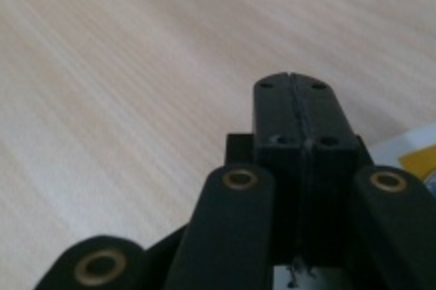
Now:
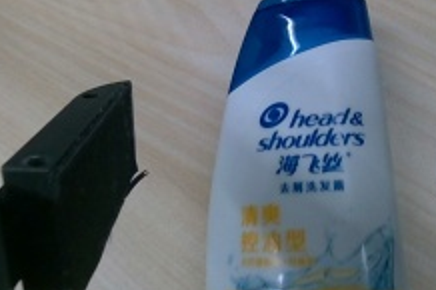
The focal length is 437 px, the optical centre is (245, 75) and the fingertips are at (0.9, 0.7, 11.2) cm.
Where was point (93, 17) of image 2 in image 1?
[370, 12]
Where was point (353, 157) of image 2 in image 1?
out of view
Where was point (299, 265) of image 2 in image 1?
out of view
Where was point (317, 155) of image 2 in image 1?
out of view
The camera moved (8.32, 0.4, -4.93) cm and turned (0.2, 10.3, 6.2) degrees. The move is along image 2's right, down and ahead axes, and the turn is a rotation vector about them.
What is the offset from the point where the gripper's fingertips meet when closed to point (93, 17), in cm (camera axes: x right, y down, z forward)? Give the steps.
In image 1: (370, 12)
Lens distortion: small
With the camera's turn undone = (370, 12) rotated by (-0.2, -10.3, -6.2) degrees = (281, 7)
Shift in x = 281 − 93 = 188 px
Pixels from centre = 281 − 245 = 36 px
Depth = (focal length × move right − pixels from centre × move ahead) ÷ shift = (437 × 8.32 − 36 × (-4.93)) ÷ 188 = (3635.84 − (-177.48)) ÷ 188 = 3813.32 ÷ 188 = 20.3 cm
Right of the camera = (x − centre x) × depth ÷ focal length = (93 − 245) × 20.3 ÷ 437 = -7.1 cm
Down from the camera = (y − centre y) × depth ÷ focal length = (17 − 75) × 20.3 ÷ 437 = -2.7 cm
Offset = (right, down, depth) − fingertips = (-7.1, -2.7, 20.3) − (0.9, 0.7, 11.2) = (-8.0, -3.4, 9.1) cm
Would the fingertips close on that exact spot? no
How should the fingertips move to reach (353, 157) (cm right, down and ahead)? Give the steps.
In image 1: out of view, so can't triangulate
Estimated depth ≈ 13.0 cm
Right of the camera = (x − centre x) × depth ÷ focal length = (353 − 245) × 13.0 ÷ 437 = 3.2 cm
Down from the camera = (y − centre y) × depth ÷ focal length = (157 − 75) × 13.0 ÷ 437 = 2.4 cm
Offset = (right, down, depth) − fingertips = (3.2, 2.4, 13.0) − (0.9, 0.7, 11.2) = (2.3, 1.7, 1.8) cm
Would the fingertips close on that exact spot? no
